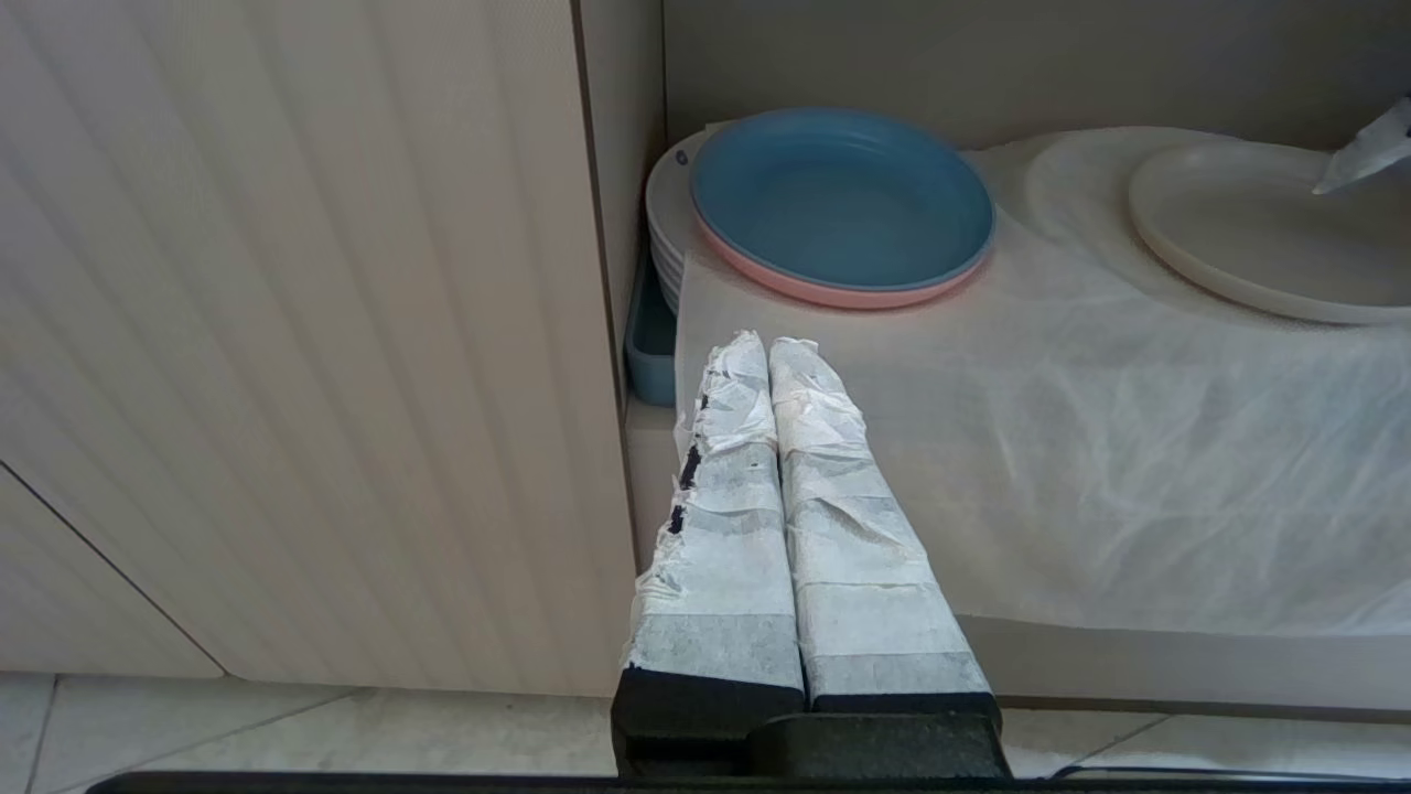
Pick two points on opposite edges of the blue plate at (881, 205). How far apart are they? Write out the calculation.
Physical span ≈ 18.8 cm
Opposite edges: (692, 171), (993, 226)
Apparent span = sqrt((993 - 692)^2 + (226 - 171)^2) = 306 px
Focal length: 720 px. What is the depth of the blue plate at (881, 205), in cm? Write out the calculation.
Depth = focal length * physical span / apparent span = 720 * 18.8 / 306 = 44.2 cm
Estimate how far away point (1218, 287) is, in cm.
42.1
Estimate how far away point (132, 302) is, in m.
0.34
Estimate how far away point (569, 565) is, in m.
0.49
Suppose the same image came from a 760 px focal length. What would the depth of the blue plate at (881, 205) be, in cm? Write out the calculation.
Depth = focal length * physical span / apparent span = 760 * 18.8 / 306 = 46.7 cm
